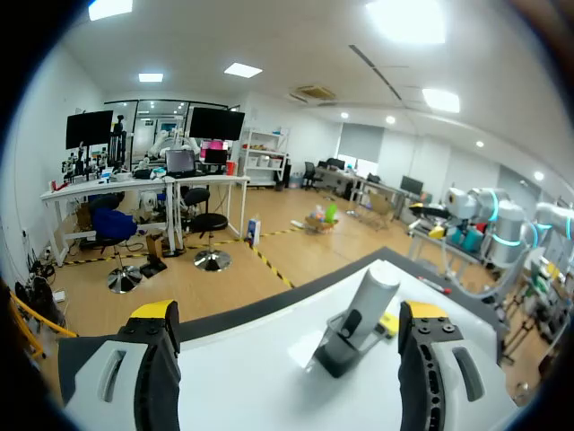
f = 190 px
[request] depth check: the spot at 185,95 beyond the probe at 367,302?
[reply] yes
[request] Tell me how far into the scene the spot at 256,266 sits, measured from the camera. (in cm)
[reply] 180.0
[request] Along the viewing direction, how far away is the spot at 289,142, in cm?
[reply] 503.5
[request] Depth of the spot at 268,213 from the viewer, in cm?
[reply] 325.4
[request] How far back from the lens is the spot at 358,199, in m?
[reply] 4.734
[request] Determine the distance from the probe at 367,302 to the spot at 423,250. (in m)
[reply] 3.334
